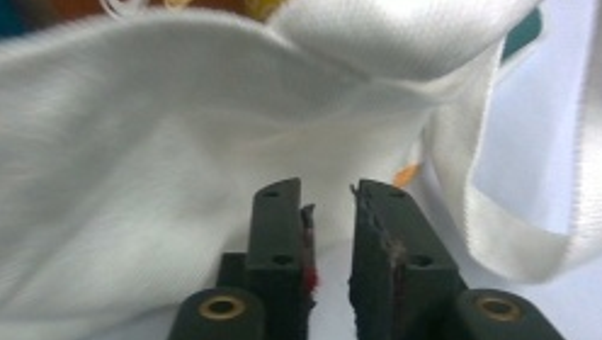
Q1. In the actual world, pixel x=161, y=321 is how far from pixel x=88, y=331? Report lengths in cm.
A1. 2.0 cm.

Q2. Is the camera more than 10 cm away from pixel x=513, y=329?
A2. No.

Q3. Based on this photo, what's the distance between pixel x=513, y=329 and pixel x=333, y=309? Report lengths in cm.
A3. 9.2 cm.

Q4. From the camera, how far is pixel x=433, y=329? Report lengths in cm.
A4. 7.8 cm.

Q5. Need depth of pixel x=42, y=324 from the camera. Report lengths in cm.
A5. 12.8 cm.

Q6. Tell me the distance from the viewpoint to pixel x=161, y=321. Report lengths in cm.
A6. 15.1 cm.

